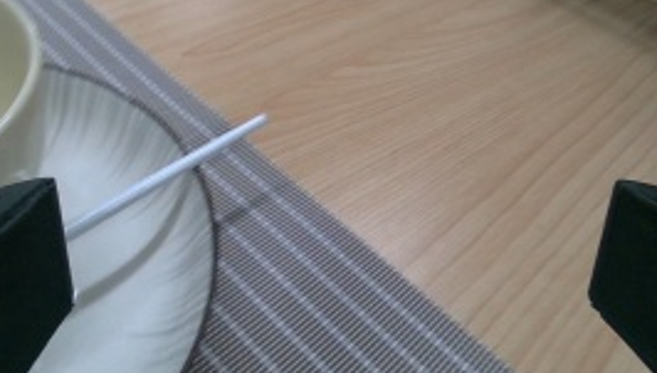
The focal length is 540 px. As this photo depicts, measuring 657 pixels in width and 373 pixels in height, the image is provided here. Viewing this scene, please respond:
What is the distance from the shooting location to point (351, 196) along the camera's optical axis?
0.755ft

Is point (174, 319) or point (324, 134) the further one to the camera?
point (324, 134)

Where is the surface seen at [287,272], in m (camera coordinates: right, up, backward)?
(-0.015, -0.032, -0.197)

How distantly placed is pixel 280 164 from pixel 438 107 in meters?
0.098

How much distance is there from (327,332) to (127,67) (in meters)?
0.165

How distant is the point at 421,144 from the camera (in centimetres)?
26.2

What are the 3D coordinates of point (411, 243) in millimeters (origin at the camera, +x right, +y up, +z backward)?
(33, -23, -219)

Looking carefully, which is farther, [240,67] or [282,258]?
[240,67]

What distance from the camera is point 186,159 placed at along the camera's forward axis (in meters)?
0.177

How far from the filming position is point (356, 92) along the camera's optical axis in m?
0.280

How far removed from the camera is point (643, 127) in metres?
0.308

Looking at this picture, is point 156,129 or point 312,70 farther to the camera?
point 312,70

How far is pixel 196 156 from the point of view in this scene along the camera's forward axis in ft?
0.586

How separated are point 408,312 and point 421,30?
0.660ft

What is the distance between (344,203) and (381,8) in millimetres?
171

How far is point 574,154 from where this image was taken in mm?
280

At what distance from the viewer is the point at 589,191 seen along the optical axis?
26.2 centimetres

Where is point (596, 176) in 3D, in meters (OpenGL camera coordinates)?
(0.131, 0.005, -0.271)

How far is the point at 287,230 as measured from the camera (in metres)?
0.211

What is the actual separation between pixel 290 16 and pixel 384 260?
175 millimetres

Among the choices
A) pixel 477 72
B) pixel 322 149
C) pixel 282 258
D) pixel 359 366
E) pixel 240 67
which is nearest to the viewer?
pixel 359 366

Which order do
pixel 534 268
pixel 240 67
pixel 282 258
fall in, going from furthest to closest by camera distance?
1. pixel 240 67
2. pixel 534 268
3. pixel 282 258

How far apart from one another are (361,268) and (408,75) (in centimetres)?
13.6
